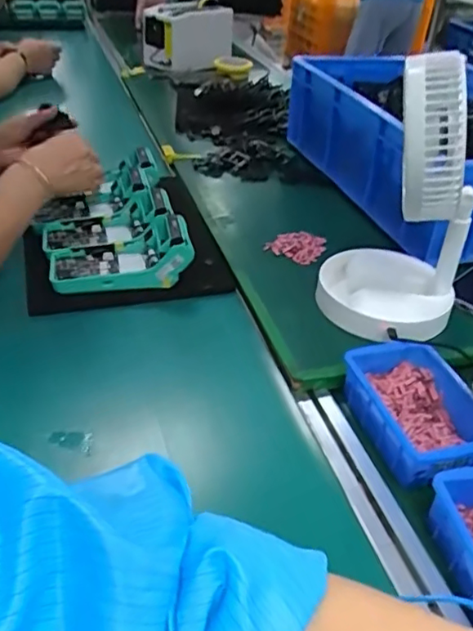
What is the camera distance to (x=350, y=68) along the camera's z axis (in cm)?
102.2

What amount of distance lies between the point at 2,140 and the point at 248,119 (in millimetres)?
469

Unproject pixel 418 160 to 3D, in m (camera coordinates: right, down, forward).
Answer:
(0.160, -0.136, 0.517)

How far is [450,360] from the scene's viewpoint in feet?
2.085

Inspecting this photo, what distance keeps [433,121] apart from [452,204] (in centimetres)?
8.4

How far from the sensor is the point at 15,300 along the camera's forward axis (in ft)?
2.203

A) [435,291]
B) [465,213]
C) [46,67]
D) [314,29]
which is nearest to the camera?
[465,213]

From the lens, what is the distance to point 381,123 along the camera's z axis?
0.771 m

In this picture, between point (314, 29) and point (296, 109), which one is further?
point (314, 29)

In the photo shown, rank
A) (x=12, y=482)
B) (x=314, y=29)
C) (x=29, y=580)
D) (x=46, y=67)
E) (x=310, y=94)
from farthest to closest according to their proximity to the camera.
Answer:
(x=314, y=29)
(x=46, y=67)
(x=310, y=94)
(x=12, y=482)
(x=29, y=580)

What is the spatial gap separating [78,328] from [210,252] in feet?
0.676

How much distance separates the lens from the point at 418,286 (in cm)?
70.6

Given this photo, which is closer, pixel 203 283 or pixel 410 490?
pixel 410 490

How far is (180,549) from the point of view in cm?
24.0

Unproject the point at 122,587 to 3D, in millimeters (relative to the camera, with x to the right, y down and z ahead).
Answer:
(-42, 99, 212)

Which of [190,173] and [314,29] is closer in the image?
[190,173]

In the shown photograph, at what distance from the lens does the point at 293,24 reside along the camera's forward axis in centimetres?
227.3

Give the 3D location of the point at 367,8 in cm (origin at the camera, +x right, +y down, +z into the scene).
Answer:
(43.9, -102.9, 199.5)

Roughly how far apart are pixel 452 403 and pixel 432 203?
19.5 centimetres

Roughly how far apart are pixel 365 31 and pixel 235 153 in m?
1.267

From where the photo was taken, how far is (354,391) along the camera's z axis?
0.579 metres

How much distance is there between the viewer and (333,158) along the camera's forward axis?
0.925 m

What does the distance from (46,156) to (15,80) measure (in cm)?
60.6
